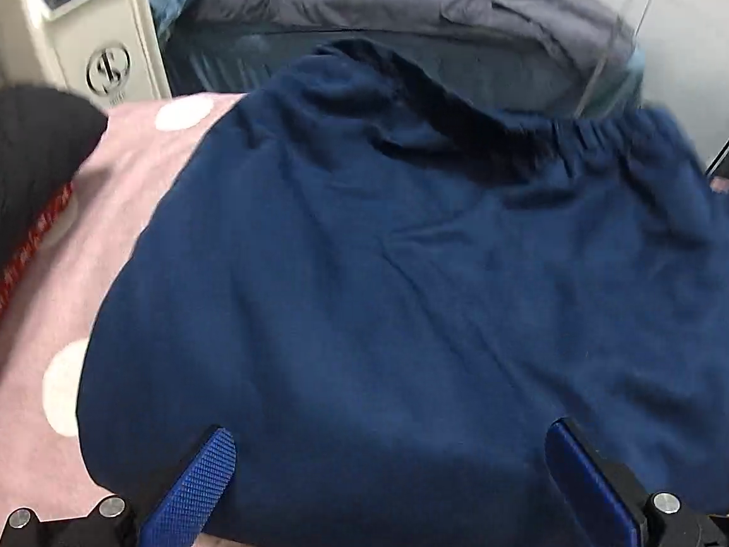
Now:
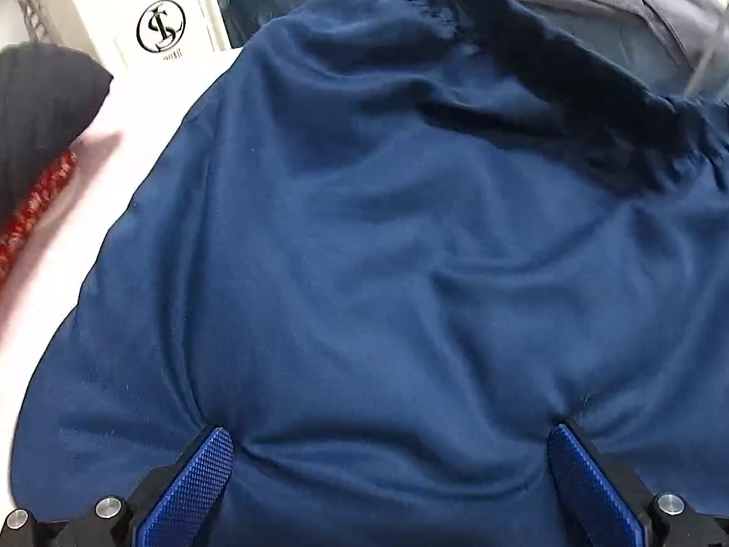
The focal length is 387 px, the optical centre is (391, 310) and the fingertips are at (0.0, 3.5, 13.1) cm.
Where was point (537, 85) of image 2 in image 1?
[442, 126]
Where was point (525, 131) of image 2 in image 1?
[435, 155]
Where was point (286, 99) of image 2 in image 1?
[267, 145]
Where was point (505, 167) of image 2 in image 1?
[423, 180]
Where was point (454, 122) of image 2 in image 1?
[392, 152]
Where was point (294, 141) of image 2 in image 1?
[275, 177]
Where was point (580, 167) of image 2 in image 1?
[470, 174]
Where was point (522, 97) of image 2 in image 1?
[433, 134]
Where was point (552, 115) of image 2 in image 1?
[451, 144]
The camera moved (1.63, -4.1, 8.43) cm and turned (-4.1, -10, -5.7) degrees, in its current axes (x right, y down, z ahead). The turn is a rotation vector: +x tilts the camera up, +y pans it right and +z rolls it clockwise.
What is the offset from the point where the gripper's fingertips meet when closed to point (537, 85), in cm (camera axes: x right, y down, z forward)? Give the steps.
Match in image 1: (442, 126)
Lens distortion: too large to triangulate
Estimated depth: about 15.9 cm
Right of the camera: about 7.3 cm
Down from the camera: about -11.2 cm
Offset = (right, down, depth) - fingertips = (7.3, -11.2, 15.9) - (0.0, 3.5, 13.1) = (7.3, -14.7, 2.8) cm
Between the fingers? no
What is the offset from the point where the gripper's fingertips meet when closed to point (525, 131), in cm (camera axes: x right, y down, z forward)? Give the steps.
Match in image 1: (435, 155)
Lens distortion: too large to triangulate
Estimated depth: about 16.2 cm
Right of the camera: about 6.4 cm
Down from the camera: about -8.5 cm
Offset = (right, down, depth) - fingertips = (6.4, -8.5, 16.2) - (0.0, 3.5, 13.1) = (6.4, -12.0, 3.1) cm
Between the fingers? no
